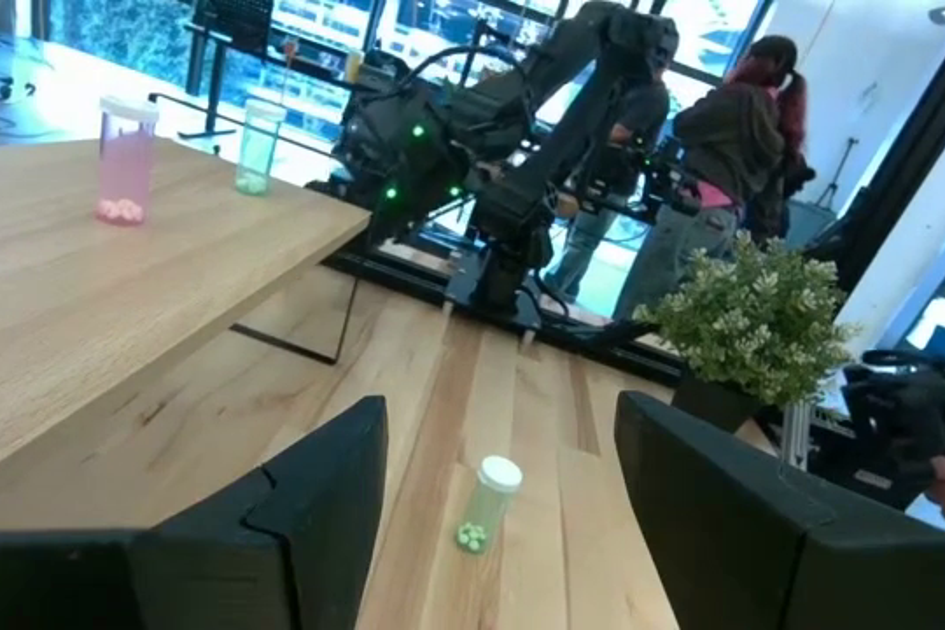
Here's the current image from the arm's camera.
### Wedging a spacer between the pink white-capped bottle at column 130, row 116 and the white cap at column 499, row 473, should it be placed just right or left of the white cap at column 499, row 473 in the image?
left

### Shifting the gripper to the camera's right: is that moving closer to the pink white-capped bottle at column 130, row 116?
no

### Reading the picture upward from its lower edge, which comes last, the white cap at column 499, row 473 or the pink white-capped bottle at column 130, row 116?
the pink white-capped bottle

